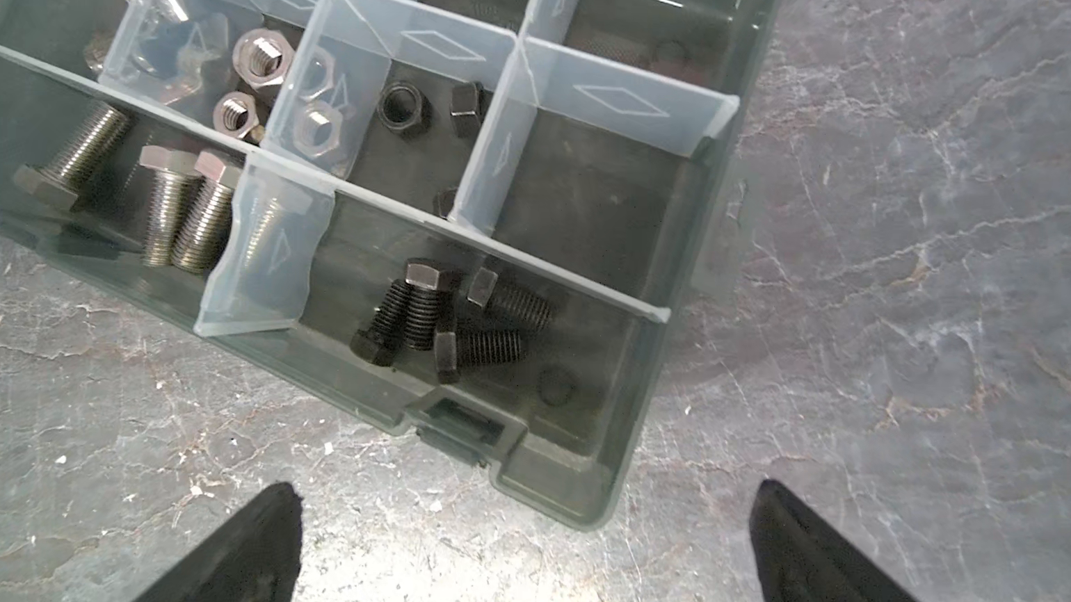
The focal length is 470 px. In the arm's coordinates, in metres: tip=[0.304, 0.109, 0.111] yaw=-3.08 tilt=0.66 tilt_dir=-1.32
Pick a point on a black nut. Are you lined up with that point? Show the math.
Black nut: at (405, 106)
Going straight down, the gripper lands at: (555, 427)
Gap right in the image ≈ -0.067 m
Gap up in the image ≈ 0.131 m
Image right, in the arm's axes = (cos(yaw), sin(yaw)) = (cos(-3.08), sin(-3.08)) = (-0.998, -0.062)
Image up, in the arm's axes = (-sin(yaw), cos(yaw)) = (0.062, -0.998)
Move = gap right × image right + gap up × image up = -0.067 × (-0.998, -0.062) + 0.131 × (0.062, -0.998) = (0.075, -0.127) m
Target = tip + move = (0.304, 0.109) + (0.075, -0.127) = (0.379, -0.018) m
Distance to move = √(0.075² + (-0.127)²) = 0.147 m
Lined up (within 0.02 m)? 0.147 ≥ 0.02, so no
